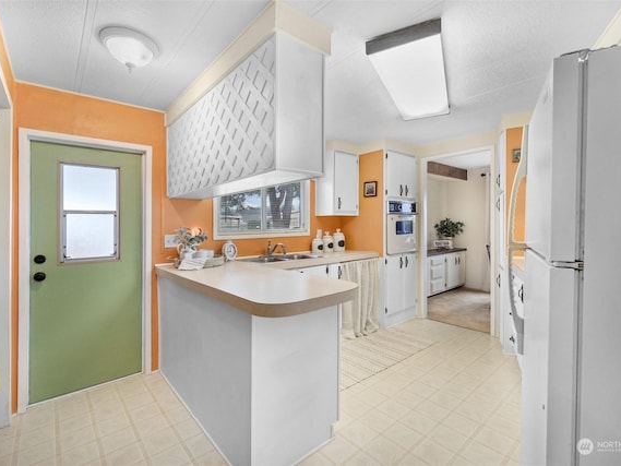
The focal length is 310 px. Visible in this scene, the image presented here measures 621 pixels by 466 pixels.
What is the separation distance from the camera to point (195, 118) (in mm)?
2233

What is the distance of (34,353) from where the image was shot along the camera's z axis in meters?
2.28

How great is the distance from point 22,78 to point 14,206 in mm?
892

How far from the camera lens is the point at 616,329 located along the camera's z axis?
0.71m

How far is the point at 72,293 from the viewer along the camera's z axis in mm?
2421

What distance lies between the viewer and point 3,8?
1446mm

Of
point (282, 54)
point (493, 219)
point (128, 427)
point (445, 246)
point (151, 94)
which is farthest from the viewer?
point (445, 246)

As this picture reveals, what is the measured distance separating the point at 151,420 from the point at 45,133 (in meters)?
2.18

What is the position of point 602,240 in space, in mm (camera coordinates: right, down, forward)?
(676, 18, 715)

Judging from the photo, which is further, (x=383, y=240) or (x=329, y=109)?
(x=383, y=240)

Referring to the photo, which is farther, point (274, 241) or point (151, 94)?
point (274, 241)

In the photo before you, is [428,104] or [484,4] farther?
[428,104]

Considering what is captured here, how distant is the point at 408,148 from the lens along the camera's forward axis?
416 centimetres

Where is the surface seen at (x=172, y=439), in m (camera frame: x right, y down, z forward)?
(-0.85, 1.27, 1.89)

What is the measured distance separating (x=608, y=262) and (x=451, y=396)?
6.63 ft

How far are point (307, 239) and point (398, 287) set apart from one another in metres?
1.35

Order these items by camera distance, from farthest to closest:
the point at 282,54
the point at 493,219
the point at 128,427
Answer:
the point at 493,219, the point at 128,427, the point at 282,54

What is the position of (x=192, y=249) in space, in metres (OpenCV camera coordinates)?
(-1.03, 0.14, 2.67)

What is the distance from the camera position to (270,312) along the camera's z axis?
1.36 metres

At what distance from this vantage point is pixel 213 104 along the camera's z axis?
200 cm

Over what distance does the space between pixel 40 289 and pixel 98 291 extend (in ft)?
1.20

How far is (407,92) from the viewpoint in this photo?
233 cm

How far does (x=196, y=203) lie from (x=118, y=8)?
1699 mm
